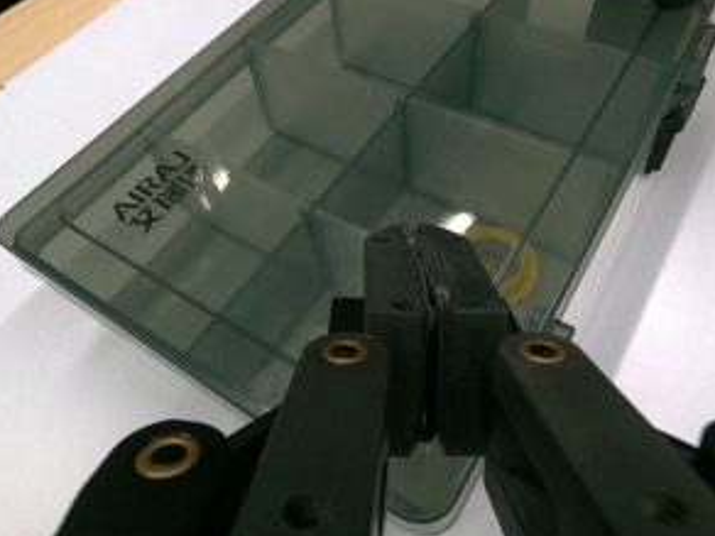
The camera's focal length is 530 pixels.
which of the spot at (569, 86) and the compartment box at (263, 135) does the camera see from farther away
=> The compartment box at (263, 135) is more distant.
How far is it from the compartment box at (263, 135) over to the spot at (439, 419), in m?
=> Just about 0.159 metres.
So how far away from us is the spot at (104, 23) in this picture, in m?
=> I'd estimate 0.273 metres.
distance from camera to the spot at (55, 439), in m?
=> I'd estimate 0.157 metres.
From the camera, how far is the spot at (424, 319), in m?
=> Estimated at 0.081 metres.
Depth estimate for the spot at (50, 79), please. Use m.
=> 0.253 metres from the camera.
What's the depth of the spot at (439, 419) in this frame, in m?
=> Approximately 0.085 metres.
Is the spot at (138, 55) less than 0.2 metres out from the lens? True or false?
=> false
